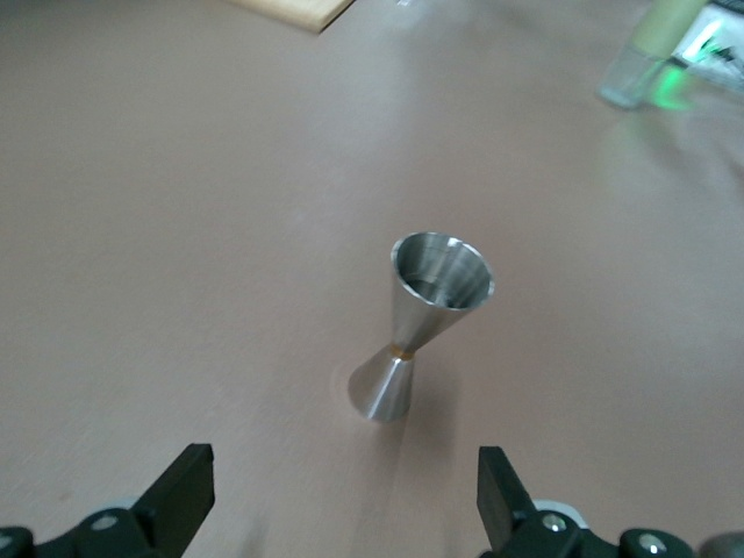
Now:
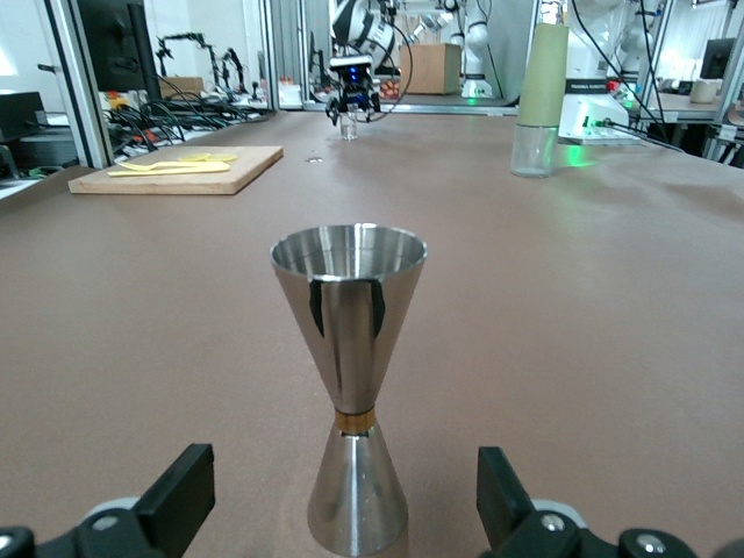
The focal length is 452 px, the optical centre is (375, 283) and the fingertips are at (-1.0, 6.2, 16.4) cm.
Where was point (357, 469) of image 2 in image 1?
[391, 377]
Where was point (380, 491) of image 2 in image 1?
[399, 389]
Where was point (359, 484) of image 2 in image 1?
[389, 385]
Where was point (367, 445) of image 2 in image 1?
[403, 368]
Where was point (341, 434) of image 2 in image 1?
[389, 355]
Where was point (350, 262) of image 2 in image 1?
[442, 263]
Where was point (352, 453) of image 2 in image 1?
[392, 368]
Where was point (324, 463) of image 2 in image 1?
[371, 362]
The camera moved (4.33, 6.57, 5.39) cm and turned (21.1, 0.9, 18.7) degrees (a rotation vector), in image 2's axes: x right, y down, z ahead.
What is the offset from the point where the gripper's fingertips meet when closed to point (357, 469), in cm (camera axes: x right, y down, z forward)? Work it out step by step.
Match in image 1: (391, 377)
Lens distortion: small
Without the rotation = (391, 377) rotated by (-21.1, -0.9, -18.7) degrees = (450, 560)
Parallax in x = 450 − 357 = 93 px
Pixels from centre = 450 − 375 = 75 px
Depth = (focal length × move right − pixels from centre × move ahead) / parallax = (452 × 4.33 − 75 × 5.39) / 93 = (1957.16 − 404.25) / 93 = 1552.91 / 93 = 16.7 cm
Right of the camera = (x − centre x) × depth / focal length = (357 − 375) × 16.7 / 452 = -0.7 cm
Down from the camera = (y − centre y) × depth / focal length = (469 − 283) × 16.7 / 452 = 6.9 cm
From the fingertips = (right, down, depth) − fingertips = (-0.7, 6.9, 16.7) − (-1.0, 6.2, 16.4) = (0.3, 0.7, 0.3) cm
Between the fingers? yes
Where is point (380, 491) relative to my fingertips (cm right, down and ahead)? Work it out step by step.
Match in image 1: (399, 389)
Lens distortion: small
Without the rotation = (399, 389) rotated by (-21.1, -0.9, -18.7) degrees = (464, 572)
Parallax in x = 464 − 380 = 84 px
Pixels from centre = 464 − 375 = 89 px
Depth = (focal length × move right − pixels from centre × move ahead) / parallax = (452 × 4.33 − 89 × 5.39) / 84 = (1957.16 − 479.71) / 84 = 1477.45 / 84 = 17.6 cm
Right of the camera = (x − centre x) × depth / focal length = (380 − 375) × 17.6 / 452 = 0.2 cm
Down from the camera = (y − centre y) × depth / focal length = (491 − 283) × 17.6 / 452 = 8.1 cm
From the fingertips = (right, down, depth) − fingertips = (0.2, 8.1, 17.6) − (-1.0, 6.2, 16.4) = (1.2, 1.9, 1.2) cm
Between the fingers? no
